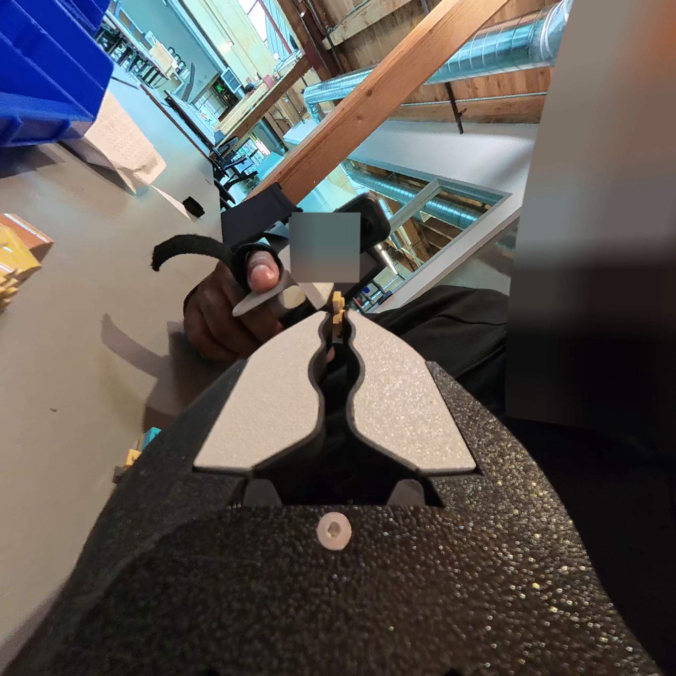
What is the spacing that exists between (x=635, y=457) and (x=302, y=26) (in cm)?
641.5

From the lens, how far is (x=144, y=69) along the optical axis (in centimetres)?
440.9

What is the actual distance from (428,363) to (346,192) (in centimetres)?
553.5

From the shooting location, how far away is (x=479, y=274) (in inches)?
88.45

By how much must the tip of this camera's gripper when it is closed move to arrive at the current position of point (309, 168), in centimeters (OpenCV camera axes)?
(-14.9, -88.8, 135.7)

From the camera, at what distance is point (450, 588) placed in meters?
0.043

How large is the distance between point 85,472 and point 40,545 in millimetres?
29

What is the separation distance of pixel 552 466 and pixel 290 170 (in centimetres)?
163.8

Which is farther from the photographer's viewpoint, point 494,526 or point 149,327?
point 149,327

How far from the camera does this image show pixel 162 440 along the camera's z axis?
0.224 feet

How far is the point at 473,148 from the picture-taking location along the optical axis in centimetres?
284.6

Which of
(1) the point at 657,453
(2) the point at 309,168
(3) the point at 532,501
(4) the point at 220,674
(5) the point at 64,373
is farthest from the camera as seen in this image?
(2) the point at 309,168

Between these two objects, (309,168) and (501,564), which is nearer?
(501,564)

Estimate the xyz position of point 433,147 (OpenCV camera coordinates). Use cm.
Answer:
(111.7, -223.6, 332.7)

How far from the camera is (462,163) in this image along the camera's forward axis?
2.825 m

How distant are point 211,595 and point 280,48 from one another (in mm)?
7125

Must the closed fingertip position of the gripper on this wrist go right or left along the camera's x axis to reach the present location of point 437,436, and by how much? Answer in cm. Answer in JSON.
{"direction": "right", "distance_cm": 2.5}

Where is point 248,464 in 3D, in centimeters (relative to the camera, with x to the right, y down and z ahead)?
(-2.0, 2.8, 6.3)

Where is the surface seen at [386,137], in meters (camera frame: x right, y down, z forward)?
(0.721, -3.010, 4.258)

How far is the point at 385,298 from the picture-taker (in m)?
2.559

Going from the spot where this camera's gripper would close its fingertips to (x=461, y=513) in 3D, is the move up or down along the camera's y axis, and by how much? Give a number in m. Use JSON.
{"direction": "down", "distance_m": 0.045}

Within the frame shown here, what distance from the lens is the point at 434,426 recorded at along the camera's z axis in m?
0.072

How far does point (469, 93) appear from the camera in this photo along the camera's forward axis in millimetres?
3112

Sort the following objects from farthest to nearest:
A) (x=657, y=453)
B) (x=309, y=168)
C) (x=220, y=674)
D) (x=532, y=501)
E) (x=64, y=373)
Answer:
(x=309, y=168) → (x=657, y=453) → (x=64, y=373) → (x=532, y=501) → (x=220, y=674)

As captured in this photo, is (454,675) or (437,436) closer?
(454,675)

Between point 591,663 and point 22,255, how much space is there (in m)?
0.187

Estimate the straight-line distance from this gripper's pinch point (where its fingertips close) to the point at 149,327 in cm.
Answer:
16.5
